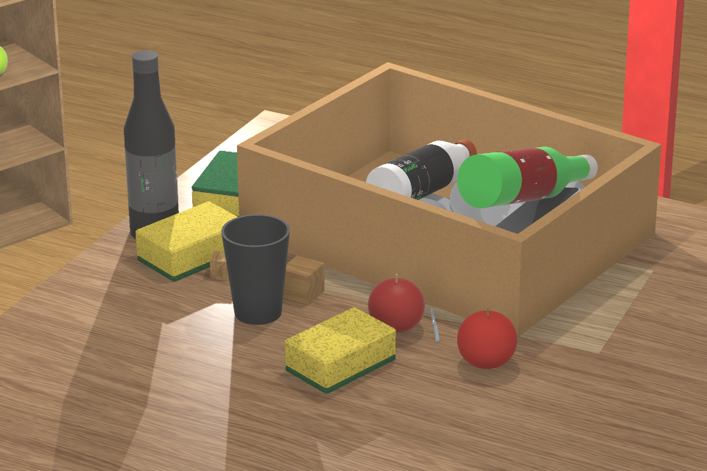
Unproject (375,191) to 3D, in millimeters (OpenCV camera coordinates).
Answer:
(25, -49, 2403)

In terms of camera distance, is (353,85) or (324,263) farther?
(353,85)

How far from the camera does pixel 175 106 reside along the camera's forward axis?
15.172ft

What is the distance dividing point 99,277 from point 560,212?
1.783 ft

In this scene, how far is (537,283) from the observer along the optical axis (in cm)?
235.4

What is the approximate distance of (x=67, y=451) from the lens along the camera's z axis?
216.3 centimetres

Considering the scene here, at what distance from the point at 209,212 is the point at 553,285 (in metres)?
0.43

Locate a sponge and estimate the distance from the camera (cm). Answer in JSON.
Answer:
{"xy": [340, 349], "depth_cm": 225.9}

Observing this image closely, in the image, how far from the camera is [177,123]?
4549 millimetres

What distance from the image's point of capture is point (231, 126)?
14.869 feet

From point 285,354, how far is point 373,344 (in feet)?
0.31

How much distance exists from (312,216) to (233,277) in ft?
0.54

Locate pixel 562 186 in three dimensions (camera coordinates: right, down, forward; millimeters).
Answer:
(240, -56, 2452)

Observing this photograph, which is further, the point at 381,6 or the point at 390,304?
the point at 381,6

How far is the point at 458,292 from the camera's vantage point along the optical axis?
238.3 centimetres

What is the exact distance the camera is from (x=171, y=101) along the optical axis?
4.65 m

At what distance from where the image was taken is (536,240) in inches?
91.45
